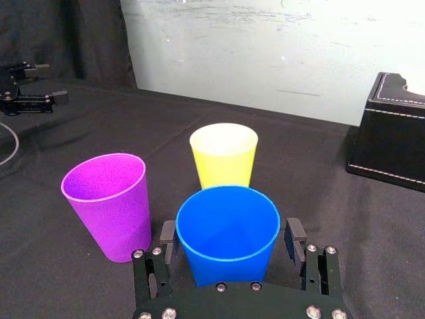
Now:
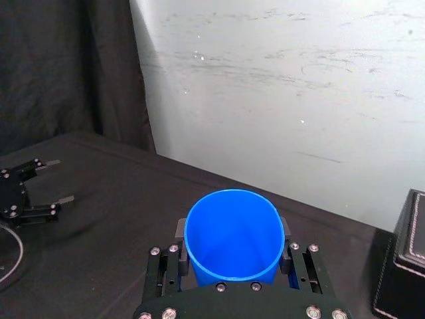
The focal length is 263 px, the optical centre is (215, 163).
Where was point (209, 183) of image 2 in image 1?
[196, 105]
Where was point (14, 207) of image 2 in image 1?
[8, 93]
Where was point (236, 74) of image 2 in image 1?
[218, 14]
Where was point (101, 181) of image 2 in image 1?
[89, 108]
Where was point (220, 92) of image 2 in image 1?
[202, 35]
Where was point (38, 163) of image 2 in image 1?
[27, 65]
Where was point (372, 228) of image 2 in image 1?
[347, 125]
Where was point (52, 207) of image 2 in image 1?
[46, 97]
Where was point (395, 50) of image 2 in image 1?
out of view
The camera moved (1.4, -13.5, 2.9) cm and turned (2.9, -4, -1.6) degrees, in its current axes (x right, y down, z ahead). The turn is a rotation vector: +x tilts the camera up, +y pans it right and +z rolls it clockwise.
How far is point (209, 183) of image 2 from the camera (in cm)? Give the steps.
Same point in image 1: (196, 105)
Lens distortion: small
Corrected for the turn = (196, 105) rotated by (-2.9, 4, 1.6) degrees = (216, 119)
Parallax in y = 119 - 183 = -64 px
Pixels from centre = 119 - 163 = -44 px
Depth = (focal length * move down - pixels from centre * move ahead) / parallax = (263 * (-13.5) - (-44) * 2.9) / (-64) = (-3550.5 - (-127.6)) / (-64) = -3422.9 / (-64) = 53.5 cm
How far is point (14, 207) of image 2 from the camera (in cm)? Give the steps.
Same point in image 1: (8, 93)
Lens distortion: small
Corrected for the turn = (8, 93) rotated by (-2.9, 4, 1.6) degrees = (40, 105)
Parallax in y = 105 - 207 = -102 px
Pixels from centre = 105 - 163 = -58 px
Depth = (focal length * move down - pixels from centre * move ahead) / parallax = (263 * (-13.5) - (-58) * 2.9) / (-102) = (-3550.5 - (-168.2)) / (-102) = -3382.3 / (-102) = 33.2 cm
